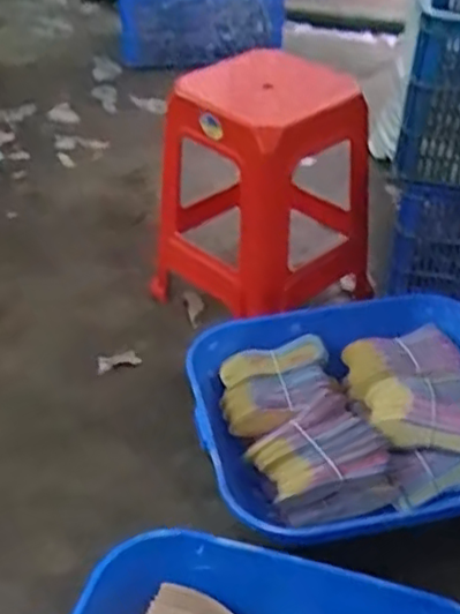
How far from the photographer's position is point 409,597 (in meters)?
0.988

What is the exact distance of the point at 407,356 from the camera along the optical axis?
1.416 metres

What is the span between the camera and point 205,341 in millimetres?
1438

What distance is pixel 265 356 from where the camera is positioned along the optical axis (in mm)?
1390

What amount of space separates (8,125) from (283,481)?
1.693 meters

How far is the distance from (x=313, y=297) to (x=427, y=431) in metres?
0.482

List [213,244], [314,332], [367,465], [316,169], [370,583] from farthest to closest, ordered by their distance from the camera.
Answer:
1. [316,169]
2. [213,244]
3. [314,332]
4. [367,465]
5. [370,583]

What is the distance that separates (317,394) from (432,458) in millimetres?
246

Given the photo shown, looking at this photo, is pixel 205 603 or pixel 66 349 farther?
pixel 66 349

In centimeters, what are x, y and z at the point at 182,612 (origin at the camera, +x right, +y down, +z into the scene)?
(-7.1, 44.4, 101.0)

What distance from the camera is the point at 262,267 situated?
1.580 m

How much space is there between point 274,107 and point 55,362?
70.8cm

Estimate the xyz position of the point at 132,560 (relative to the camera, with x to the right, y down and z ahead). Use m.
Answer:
(-0.148, 0.375, 1.042)

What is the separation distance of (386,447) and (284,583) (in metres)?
0.349

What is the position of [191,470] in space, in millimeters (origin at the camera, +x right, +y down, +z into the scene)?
(-79, 337, 1485)

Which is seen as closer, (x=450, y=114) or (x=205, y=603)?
(x=205, y=603)

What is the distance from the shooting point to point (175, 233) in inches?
67.09

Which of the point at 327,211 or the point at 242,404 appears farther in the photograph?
the point at 327,211

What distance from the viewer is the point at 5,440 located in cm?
139.8

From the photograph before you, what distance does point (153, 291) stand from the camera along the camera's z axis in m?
1.817

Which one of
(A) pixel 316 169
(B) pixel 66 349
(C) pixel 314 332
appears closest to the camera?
(C) pixel 314 332

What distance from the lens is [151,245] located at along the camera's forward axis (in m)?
1.882

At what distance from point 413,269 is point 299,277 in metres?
0.279
